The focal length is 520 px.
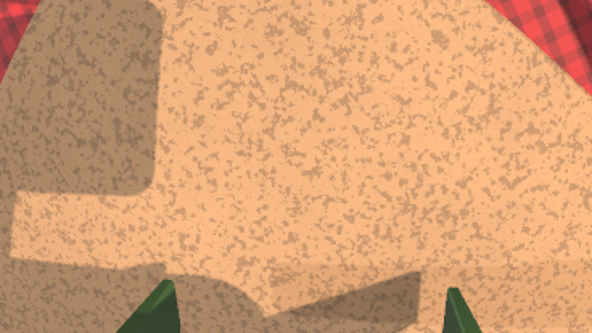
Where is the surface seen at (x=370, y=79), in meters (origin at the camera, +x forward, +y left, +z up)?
(0.117, -0.017, 0.020)

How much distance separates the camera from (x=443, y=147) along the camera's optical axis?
4.72 inches

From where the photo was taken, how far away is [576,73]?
13.1cm

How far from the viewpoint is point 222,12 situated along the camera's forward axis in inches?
4.58

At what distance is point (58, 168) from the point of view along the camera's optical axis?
0.133 m

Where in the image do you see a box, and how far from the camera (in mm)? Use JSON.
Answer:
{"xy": [303, 176], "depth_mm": 126}

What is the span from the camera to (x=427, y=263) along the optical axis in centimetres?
12.9

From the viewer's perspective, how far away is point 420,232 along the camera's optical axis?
127mm

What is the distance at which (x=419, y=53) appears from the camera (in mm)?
114

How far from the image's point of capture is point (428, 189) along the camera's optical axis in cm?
12.3
